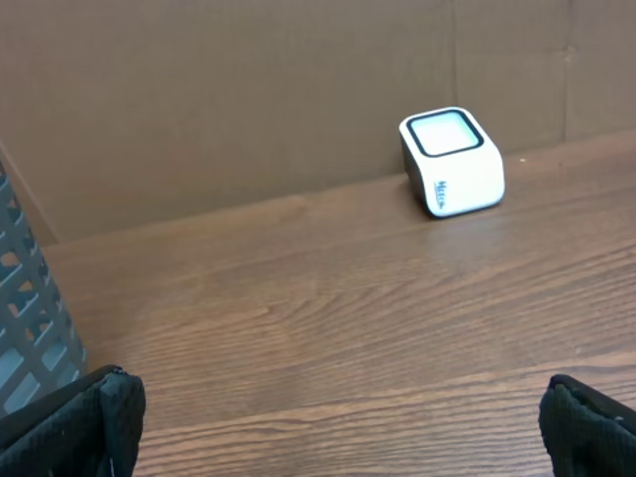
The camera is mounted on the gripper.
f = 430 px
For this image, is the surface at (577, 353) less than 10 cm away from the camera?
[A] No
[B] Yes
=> A
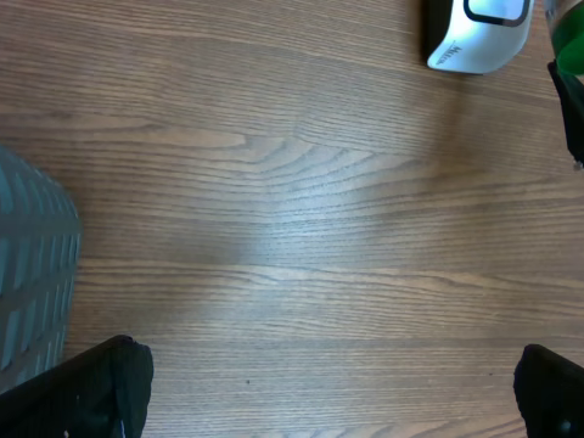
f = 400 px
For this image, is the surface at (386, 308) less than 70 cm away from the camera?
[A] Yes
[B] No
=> A
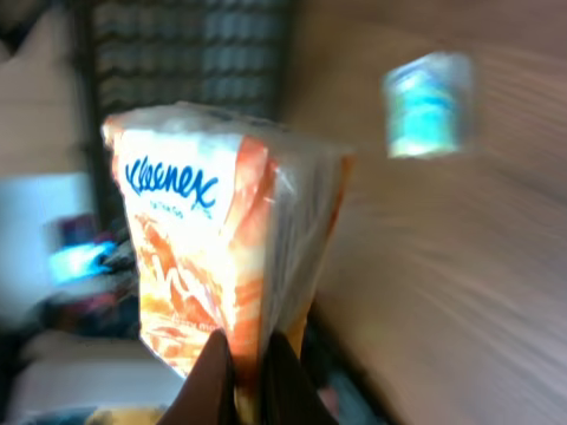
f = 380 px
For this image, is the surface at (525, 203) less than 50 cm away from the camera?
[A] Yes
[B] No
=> A
